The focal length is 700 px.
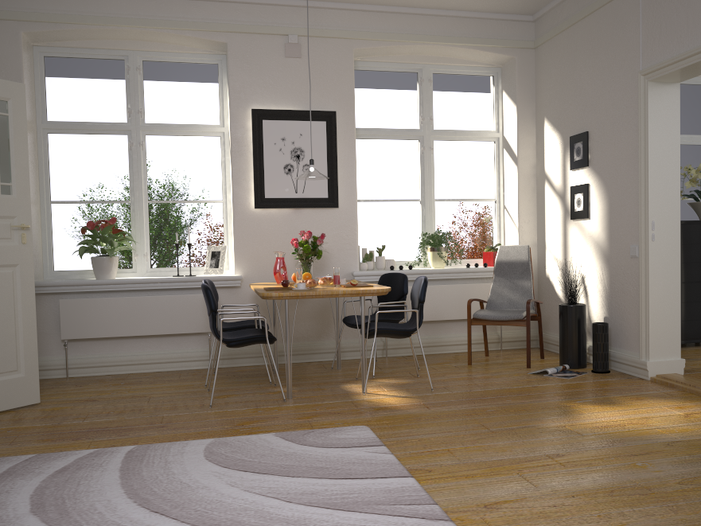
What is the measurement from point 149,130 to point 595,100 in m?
3.89

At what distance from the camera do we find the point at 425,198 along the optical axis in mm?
6963

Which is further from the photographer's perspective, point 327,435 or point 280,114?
point 280,114

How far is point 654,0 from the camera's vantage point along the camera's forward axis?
4903 mm

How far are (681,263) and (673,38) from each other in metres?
2.46

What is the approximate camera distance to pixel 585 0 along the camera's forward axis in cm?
583

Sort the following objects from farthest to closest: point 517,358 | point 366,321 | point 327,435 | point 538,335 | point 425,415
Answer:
1. point 538,335
2. point 517,358
3. point 366,321
4. point 425,415
5. point 327,435

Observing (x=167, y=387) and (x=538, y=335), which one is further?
(x=538, y=335)

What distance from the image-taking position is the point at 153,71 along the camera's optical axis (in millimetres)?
6513

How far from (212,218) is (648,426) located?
169 inches

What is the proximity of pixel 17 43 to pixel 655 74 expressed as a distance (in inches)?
195

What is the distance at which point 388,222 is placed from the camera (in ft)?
22.8

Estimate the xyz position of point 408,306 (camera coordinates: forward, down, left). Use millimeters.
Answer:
(6481, 405, -538)

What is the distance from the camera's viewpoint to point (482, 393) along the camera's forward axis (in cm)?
480

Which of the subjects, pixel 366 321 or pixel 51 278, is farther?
pixel 51 278

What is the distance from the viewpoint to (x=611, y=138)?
5.48m

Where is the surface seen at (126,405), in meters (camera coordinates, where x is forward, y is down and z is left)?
(4.84, 0.96, 1.50)

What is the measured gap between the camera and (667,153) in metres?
5.03

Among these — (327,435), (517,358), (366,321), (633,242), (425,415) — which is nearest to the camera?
(327,435)

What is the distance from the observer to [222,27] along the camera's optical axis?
6186mm

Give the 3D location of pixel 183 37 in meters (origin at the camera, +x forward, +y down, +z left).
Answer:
(6.21, -1.93, 1.43)

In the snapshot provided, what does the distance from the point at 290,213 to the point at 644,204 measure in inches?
118

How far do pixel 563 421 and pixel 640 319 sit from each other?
1542mm
